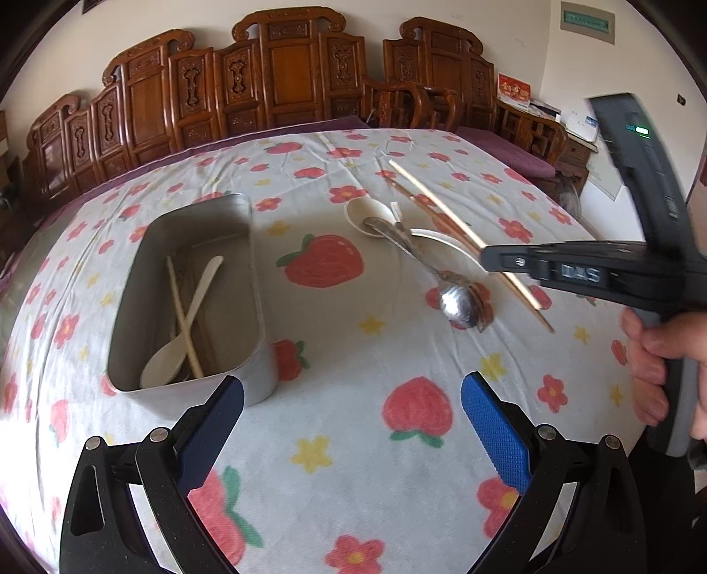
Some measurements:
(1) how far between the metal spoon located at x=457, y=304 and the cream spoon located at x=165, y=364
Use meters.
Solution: That's roughly 0.238 meters.
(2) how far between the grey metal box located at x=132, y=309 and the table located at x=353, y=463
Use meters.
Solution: That's roughly 0.208 meters.
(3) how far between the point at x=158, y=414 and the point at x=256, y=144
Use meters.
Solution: That's roughly 0.593 meters.
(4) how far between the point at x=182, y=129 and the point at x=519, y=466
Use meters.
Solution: That's roughly 1.424 meters.
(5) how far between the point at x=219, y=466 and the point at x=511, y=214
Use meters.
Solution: That's roughly 0.464 meters.
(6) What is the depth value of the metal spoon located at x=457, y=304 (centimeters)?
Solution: About 21.6 centimeters.
